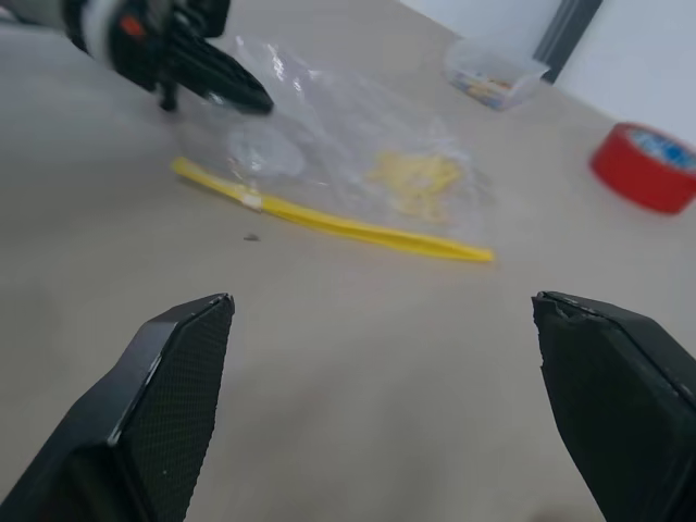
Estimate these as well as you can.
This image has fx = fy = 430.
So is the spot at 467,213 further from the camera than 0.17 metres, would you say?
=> Yes
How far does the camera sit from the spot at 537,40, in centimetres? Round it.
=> 88 centimetres
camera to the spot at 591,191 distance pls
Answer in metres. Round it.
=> 0.44 metres
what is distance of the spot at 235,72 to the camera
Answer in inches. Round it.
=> 12 inches
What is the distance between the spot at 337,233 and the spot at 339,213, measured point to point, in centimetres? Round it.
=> 2 centimetres
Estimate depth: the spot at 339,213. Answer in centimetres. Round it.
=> 30 centimetres
